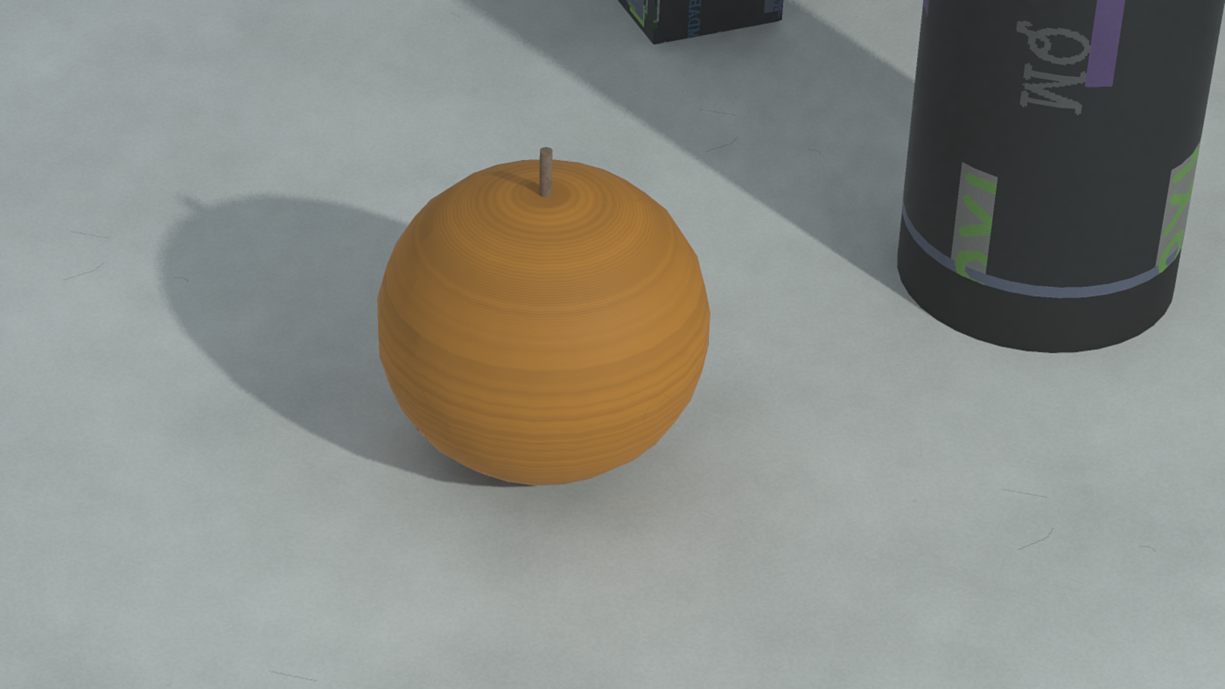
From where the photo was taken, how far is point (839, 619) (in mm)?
569

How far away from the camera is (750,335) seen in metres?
0.644

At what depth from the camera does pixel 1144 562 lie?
0.585m

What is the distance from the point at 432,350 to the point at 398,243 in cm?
3.1

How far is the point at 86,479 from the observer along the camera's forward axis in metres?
0.597

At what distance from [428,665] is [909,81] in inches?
9.60

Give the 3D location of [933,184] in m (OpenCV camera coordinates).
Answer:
(0.070, -0.035, 0.634)

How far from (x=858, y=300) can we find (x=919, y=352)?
2.3 centimetres

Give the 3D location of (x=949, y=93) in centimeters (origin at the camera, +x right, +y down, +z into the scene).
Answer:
(7.2, -5.3, 61.8)

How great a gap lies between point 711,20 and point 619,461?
0.640ft

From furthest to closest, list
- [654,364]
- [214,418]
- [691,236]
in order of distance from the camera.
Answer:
[691,236] > [214,418] > [654,364]

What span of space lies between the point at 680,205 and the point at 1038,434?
0.368ft

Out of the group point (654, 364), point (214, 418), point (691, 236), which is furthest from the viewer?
point (691, 236)

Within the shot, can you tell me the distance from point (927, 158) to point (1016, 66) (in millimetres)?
39

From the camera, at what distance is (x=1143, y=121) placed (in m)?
0.609

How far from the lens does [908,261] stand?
2.148 ft

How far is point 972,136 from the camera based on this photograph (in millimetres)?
618

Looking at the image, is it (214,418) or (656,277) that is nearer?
(656,277)

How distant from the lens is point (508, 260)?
22.16 inches

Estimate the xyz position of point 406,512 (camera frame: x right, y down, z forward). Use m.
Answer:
(-0.042, 0.034, 0.591)

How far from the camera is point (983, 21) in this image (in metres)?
0.602

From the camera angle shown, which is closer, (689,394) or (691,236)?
(689,394)

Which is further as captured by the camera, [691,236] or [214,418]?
[691,236]
